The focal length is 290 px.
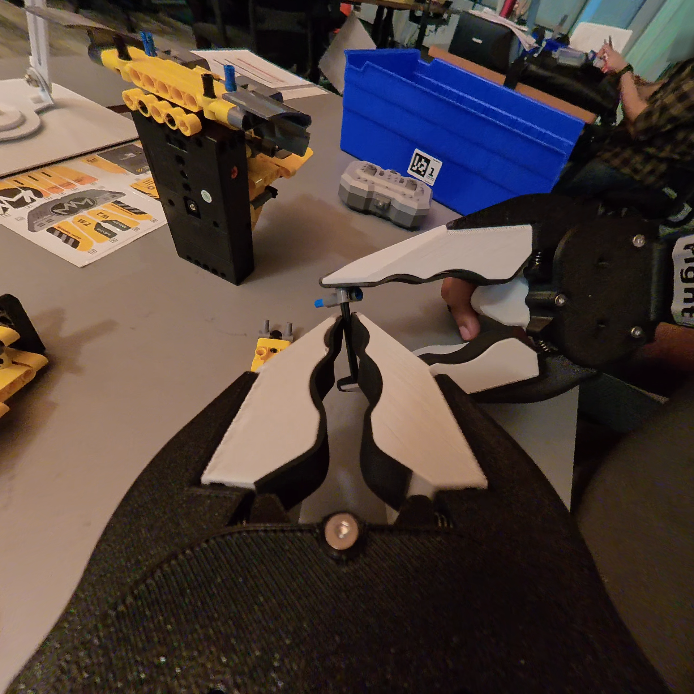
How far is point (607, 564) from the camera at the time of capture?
158mm

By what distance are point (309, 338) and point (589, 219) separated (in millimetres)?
142

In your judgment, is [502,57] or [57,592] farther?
[502,57]

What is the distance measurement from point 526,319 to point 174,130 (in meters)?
0.22

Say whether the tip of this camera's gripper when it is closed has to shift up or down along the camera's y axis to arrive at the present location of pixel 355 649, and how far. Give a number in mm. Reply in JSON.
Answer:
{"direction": "down", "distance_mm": 56}

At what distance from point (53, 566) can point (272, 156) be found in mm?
245

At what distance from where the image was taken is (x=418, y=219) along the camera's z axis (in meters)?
0.33

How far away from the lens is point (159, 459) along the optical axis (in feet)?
0.23

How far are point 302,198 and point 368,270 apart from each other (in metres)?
0.24

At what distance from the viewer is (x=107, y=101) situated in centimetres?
36.0

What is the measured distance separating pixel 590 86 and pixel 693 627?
1.70 meters

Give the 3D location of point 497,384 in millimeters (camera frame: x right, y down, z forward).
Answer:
(76, 19, 147)

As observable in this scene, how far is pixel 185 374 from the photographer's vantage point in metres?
0.18

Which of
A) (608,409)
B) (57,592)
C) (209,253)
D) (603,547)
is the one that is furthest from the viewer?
(608,409)

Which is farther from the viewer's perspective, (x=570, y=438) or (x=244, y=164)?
(x=570, y=438)

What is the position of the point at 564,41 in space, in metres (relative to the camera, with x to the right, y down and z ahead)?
(1.285, -1.805, 1.718)

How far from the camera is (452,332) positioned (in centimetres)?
26.0

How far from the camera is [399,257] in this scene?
13.6 cm

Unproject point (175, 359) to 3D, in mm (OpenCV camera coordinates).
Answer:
(-110, 8, 188)

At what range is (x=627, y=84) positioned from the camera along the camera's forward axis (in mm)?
1247

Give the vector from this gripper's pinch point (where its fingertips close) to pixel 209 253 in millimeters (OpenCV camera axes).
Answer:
(-103, -56, 66)

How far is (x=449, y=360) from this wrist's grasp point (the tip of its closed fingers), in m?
0.06

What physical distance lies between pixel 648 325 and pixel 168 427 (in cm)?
25.6

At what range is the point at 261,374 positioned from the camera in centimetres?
9.5

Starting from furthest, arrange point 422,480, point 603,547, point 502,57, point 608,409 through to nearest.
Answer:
point 502,57
point 608,409
point 603,547
point 422,480

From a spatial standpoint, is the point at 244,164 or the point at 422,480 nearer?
the point at 422,480

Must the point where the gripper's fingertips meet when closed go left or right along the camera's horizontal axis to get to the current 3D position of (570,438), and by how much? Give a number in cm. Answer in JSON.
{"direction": "right", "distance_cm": 16.9}
